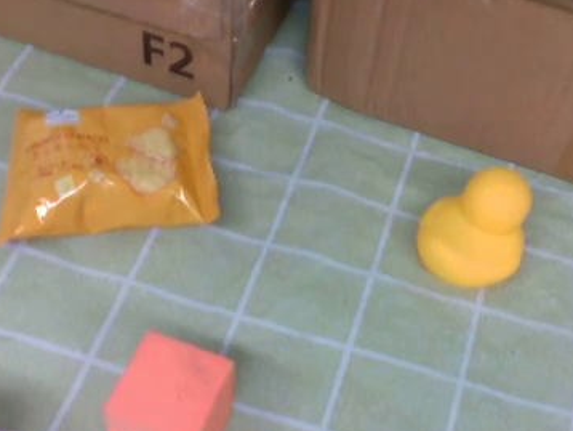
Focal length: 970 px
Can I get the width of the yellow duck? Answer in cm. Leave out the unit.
4.3
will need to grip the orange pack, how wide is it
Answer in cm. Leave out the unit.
5.5
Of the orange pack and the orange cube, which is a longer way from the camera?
orange pack
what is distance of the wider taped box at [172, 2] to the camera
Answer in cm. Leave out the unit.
42.0
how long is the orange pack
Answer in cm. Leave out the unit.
8.3
